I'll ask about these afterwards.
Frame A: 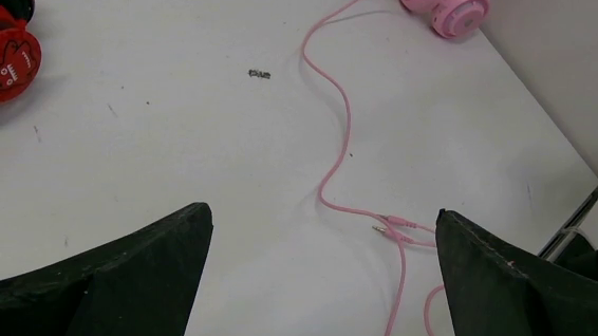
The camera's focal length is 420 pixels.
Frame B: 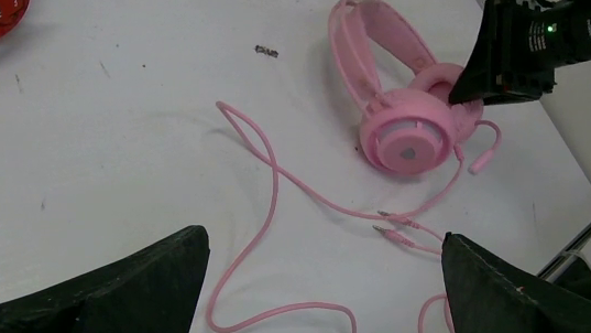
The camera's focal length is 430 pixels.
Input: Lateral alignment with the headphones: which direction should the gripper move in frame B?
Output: right
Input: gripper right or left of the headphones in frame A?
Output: right
